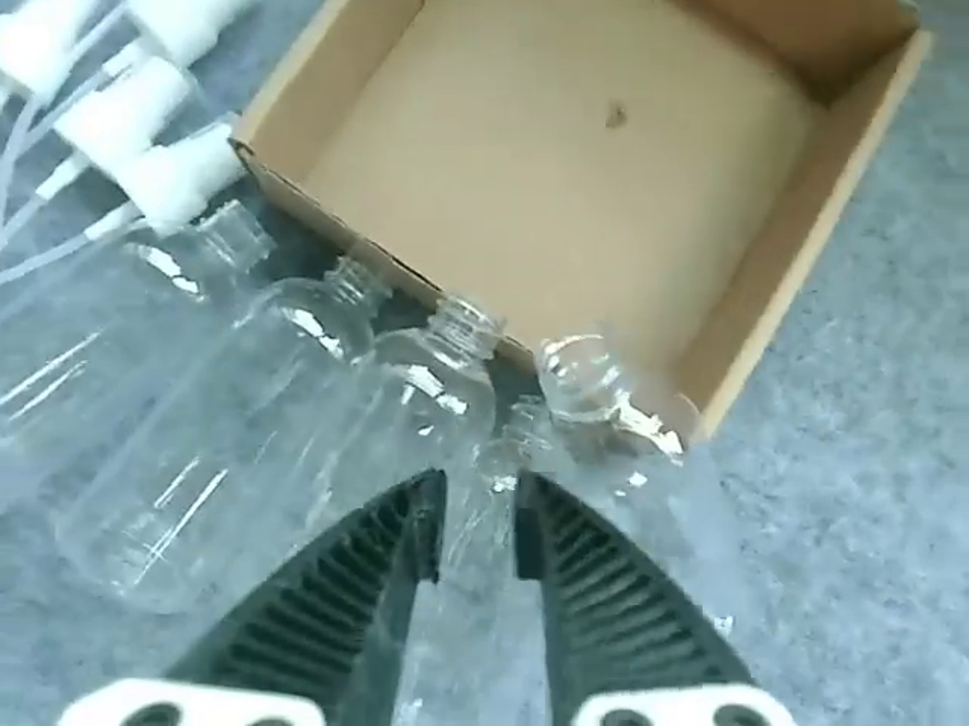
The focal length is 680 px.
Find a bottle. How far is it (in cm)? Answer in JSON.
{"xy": [190, 507], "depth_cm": 20.7}
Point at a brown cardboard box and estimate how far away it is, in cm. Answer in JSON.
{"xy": [638, 170], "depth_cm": 23.6}
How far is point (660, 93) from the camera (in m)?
0.24
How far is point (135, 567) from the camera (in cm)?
20.3
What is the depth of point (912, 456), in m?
0.23
